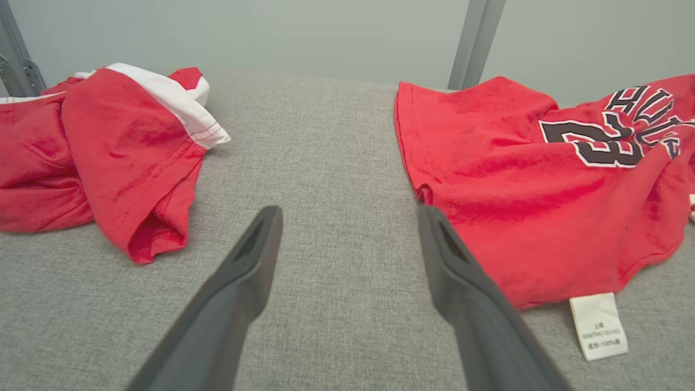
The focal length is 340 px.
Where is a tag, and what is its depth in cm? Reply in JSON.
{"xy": [596, 316], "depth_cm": 17.5}
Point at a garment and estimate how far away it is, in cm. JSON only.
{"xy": [83, 154], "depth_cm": 20.6}
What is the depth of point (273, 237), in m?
0.094
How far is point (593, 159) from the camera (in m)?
0.271
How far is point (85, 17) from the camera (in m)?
0.707
